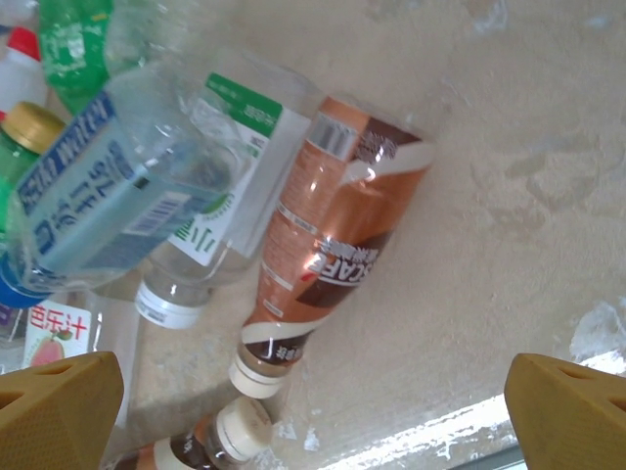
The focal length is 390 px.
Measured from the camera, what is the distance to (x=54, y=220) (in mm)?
167

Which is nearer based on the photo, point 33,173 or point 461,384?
point 33,173

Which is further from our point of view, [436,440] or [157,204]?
[436,440]

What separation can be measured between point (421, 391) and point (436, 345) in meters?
0.027

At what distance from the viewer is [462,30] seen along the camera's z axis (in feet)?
0.663

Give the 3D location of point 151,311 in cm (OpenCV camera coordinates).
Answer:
(-9.0, 4.5, 21.7)

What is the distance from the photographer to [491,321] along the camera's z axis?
19.9 centimetres

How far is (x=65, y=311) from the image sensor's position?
0.233 meters

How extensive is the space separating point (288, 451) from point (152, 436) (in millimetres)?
104

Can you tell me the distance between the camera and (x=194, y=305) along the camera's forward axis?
0.225 m

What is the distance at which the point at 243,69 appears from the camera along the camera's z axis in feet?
0.665

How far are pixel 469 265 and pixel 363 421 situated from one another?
10.8cm

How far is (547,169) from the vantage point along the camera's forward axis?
0.190 metres

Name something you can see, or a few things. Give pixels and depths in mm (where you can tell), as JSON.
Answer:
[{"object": "clear bottle", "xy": [210, 211]}, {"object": "glossy copper-brown bottle", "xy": [328, 235], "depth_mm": 168}]

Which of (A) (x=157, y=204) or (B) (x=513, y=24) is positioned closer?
(A) (x=157, y=204)

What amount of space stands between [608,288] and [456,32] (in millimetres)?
149

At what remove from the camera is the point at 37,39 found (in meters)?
0.270

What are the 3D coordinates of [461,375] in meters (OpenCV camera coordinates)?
(0.080, 0.076, 0.204)
